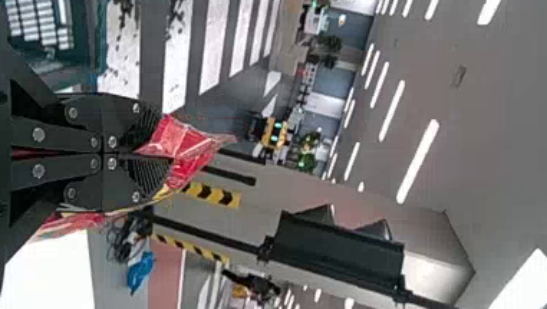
Is the spot at pixel [342, 165] more distant from the camera than 1400 cm? Format: JSON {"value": false}
Tell me if the spot at pixel [333, 91] is nearer to the camera than 2900 cm. Format: JSON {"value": true}
The spot at pixel [162, 49] is how far from the camera? I need it in centimeters. Format: JSON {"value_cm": 227}
What's the range from the camera to the spot at pixel [218, 282]? I need it in centimeters. Format: JSON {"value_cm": 759}
Who's closer to the camera, the spot at pixel [109, 272] or the spot at pixel [373, 209]? Format: JSON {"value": "spot at pixel [109, 272]"}
